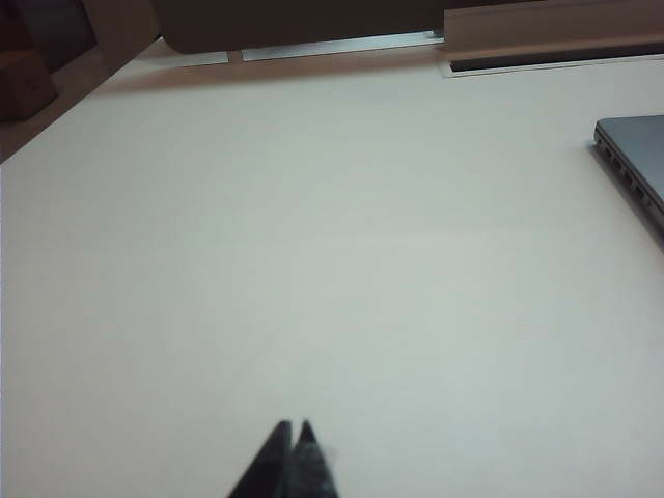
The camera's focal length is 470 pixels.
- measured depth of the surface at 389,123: 50.5 cm
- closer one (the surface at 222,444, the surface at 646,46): The surface at 222,444
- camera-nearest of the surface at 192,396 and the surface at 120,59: The surface at 192,396
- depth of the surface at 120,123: 58.6 cm
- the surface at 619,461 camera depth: 20.2 cm
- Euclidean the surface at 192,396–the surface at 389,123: 35.6 cm
